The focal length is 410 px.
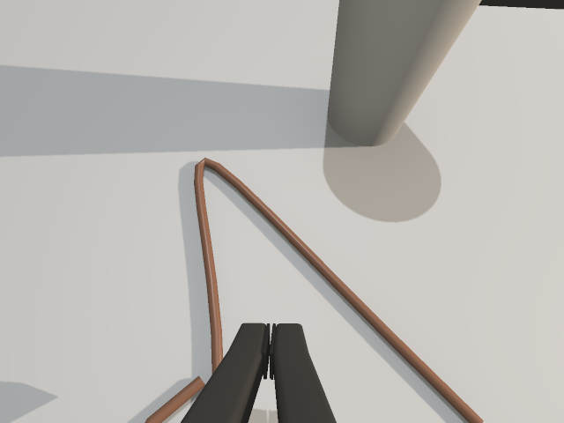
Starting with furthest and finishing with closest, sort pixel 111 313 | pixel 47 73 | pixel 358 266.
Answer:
pixel 47 73 → pixel 358 266 → pixel 111 313

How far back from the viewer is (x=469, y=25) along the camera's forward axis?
1.113 feet

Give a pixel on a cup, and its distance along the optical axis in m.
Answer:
[388,62], 0.201 m

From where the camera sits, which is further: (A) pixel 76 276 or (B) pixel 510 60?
(B) pixel 510 60

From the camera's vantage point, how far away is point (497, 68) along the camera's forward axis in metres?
0.314

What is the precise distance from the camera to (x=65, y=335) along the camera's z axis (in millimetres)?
192

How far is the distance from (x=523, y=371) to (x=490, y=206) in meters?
0.094

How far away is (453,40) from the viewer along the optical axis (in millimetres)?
199

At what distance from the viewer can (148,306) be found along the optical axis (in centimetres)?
20.2

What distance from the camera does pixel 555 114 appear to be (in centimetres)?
29.3

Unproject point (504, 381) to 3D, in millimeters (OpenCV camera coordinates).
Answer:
(106, 81, 197)

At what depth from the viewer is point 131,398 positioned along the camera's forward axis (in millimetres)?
181

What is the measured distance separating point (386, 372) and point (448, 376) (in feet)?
0.099

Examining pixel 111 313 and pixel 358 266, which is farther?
pixel 358 266

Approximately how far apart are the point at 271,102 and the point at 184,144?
0.066 m

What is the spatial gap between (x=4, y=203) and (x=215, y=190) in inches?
4.45

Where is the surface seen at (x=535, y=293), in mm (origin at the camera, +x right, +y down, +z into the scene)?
(136, 44, 221)

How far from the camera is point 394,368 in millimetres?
196
